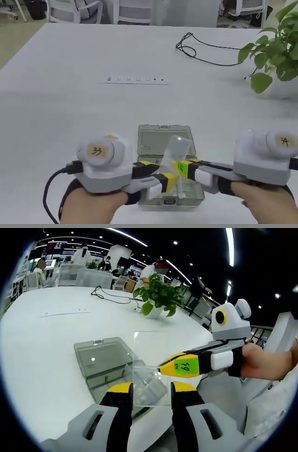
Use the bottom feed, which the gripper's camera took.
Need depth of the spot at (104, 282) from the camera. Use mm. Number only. 910
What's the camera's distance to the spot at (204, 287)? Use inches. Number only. 62.7
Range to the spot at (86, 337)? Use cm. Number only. 28.9
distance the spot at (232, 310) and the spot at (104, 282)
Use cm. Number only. 121.9
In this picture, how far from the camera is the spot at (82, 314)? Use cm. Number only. 37.6
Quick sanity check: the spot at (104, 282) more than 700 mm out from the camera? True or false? True.
